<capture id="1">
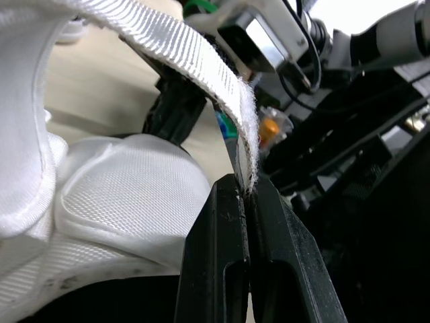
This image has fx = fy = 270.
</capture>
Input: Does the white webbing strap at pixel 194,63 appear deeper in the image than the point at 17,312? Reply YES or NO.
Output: NO.
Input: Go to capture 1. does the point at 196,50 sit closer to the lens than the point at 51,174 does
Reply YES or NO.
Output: YES.
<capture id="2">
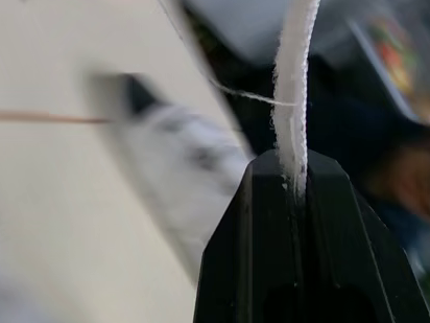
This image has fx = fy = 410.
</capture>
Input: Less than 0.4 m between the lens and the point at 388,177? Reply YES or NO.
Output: NO.
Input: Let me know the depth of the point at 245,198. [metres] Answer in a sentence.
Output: The estimated depth of the point at 245,198 from the camera is 0.071 m.
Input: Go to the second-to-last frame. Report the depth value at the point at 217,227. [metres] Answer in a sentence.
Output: The point at 217,227 lies at roughly 0.064 m from the camera.
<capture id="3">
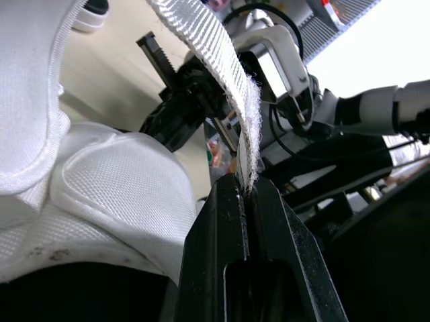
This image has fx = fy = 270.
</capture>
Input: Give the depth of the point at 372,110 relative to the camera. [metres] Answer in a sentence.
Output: The distance from the camera to the point at 372,110 comes out to 0.322 m.
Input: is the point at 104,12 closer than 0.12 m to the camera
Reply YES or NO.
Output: NO.
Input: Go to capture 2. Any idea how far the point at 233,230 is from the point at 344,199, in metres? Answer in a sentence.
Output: Measured point to point, the point at 233,230 and the point at 344,199 are 0.020 m apart.
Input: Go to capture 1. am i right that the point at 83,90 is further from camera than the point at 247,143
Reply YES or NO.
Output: YES.
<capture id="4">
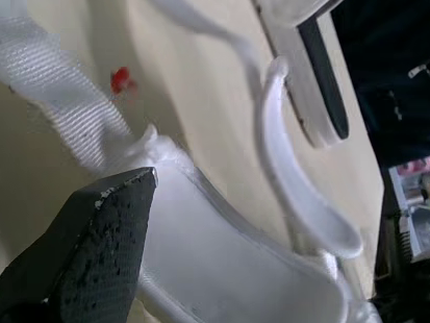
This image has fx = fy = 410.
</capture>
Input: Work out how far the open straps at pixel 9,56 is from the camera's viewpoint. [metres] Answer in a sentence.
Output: The depth at the open straps at pixel 9,56 is 0.098 m.
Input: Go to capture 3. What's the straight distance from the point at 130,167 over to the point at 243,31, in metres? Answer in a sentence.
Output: The estimated distance from the point at 243,31 to the point at 130,167 is 0.144 m.
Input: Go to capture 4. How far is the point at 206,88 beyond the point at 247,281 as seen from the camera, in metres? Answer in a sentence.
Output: The front-to-back separation from the point at 247,281 back to the point at 206,88 is 0.102 m.
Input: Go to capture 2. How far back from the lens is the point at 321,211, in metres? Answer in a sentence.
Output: Looking through the camera, the point at 321,211 is about 0.067 m away.
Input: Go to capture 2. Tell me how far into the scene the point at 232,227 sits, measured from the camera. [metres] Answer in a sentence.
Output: The point at 232,227 is at a depth of 0.070 m.
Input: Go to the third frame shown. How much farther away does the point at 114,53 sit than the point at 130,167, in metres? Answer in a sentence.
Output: Compared with the point at 130,167, the point at 114,53 is farther from the lens by 0.189 m.
